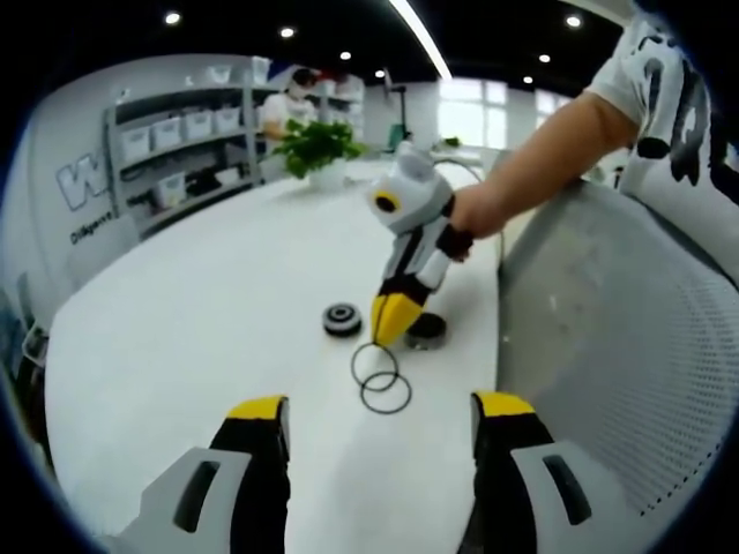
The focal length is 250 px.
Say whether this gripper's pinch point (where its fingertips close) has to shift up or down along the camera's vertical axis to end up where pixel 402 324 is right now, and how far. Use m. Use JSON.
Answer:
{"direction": "up", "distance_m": 0.022}

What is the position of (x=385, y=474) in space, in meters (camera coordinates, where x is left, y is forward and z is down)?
(-0.007, 0.135, 0.136)

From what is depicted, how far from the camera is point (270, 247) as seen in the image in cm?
46.6

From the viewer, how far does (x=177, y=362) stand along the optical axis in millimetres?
211

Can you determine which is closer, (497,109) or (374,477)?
(374,477)

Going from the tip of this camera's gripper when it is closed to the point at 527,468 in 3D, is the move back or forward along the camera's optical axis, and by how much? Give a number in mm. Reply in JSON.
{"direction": "back", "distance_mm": 73}

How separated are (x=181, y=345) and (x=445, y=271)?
0.325 meters

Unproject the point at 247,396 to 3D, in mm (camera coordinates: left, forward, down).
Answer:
(119, 188, 105)

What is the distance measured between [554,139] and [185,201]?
8.174 feet

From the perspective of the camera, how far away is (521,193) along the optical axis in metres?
0.233

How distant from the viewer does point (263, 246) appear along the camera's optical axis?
0.477m

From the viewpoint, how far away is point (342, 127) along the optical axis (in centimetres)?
77.6

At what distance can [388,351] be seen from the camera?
9.25 inches

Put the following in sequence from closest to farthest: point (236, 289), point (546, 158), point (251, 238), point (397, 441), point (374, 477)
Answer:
1. point (374, 477)
2. point (397, 441)
3. point (546, 158)
4. point (236, 289)
5. point (251, 238)

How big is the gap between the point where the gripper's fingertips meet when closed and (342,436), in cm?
8.1

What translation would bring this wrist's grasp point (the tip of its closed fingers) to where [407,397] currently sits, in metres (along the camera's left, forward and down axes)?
(-0.023, 0.076, 0.039)

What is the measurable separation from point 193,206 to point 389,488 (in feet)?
9.255

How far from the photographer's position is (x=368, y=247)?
0.439 meters

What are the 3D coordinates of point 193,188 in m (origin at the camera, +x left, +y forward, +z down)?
(1.752, 1.753, -0.908)

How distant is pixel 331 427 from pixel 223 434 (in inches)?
4.77

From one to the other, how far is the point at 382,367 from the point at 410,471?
4.03 inches

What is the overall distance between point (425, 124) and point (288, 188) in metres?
4.389

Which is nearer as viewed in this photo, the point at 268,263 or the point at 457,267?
the point at 457,267

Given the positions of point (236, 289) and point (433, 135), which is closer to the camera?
point (236, 289)

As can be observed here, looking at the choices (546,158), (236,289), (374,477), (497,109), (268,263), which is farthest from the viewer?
(497,109)

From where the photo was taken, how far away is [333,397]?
0.193 m

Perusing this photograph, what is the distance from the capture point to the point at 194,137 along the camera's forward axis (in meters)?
1.420
